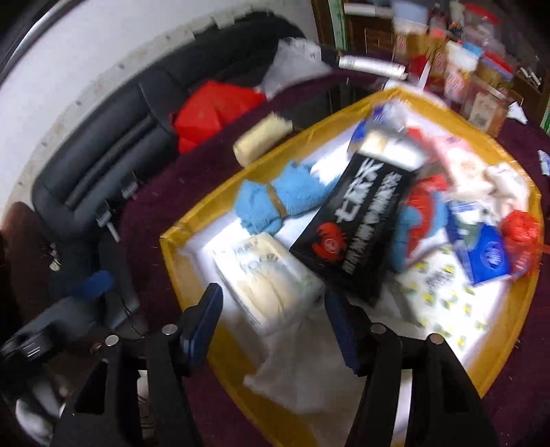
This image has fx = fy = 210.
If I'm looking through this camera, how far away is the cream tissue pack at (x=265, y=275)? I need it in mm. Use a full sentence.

Measured from the camera, the cream tissue pack at (x=265, y=275) is 132 mm away.

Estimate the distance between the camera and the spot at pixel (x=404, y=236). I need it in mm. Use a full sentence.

The estimated depth of the spot at pixel (x=404, y=236) from the camera is 111 mm.

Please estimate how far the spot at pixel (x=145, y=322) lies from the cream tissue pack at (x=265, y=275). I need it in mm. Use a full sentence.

The 3D distance between the spot at pixel (x=145, y=322) and the cream tissue pack at (x=265, y=275) comes to 133 mm.

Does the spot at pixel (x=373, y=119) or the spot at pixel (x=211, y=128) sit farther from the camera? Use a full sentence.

Comparing the spot at pixel (x=211, y=128) and the spot at pixel (x=373, y=119), the more distant object is the spot at pixel (x=211, y=128).

